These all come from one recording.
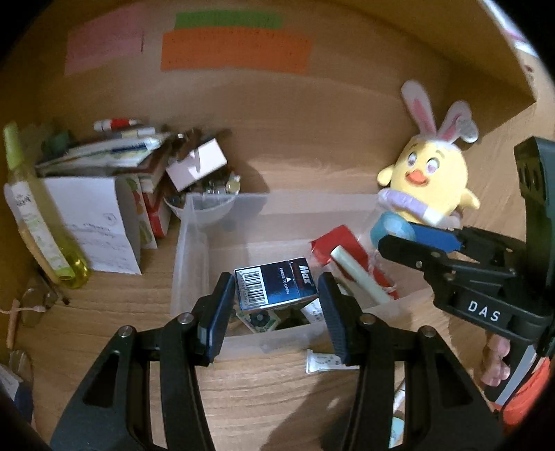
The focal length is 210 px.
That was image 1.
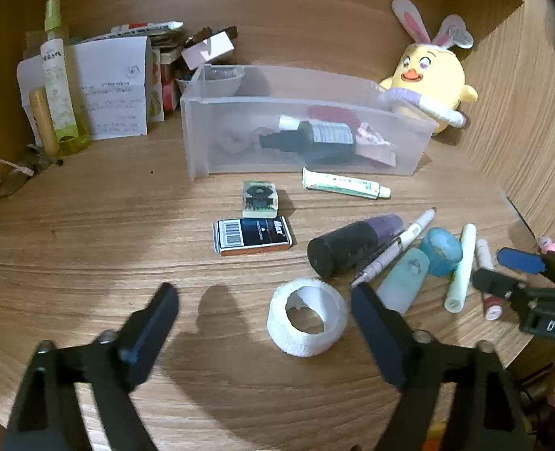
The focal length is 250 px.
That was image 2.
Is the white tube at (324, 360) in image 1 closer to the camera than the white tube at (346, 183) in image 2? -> yep
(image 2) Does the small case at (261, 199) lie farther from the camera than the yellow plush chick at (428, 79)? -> nope
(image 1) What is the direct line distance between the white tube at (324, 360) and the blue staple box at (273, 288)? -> 11.0 cm
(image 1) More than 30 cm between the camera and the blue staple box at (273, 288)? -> nope
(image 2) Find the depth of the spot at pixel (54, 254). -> 13.6 cm
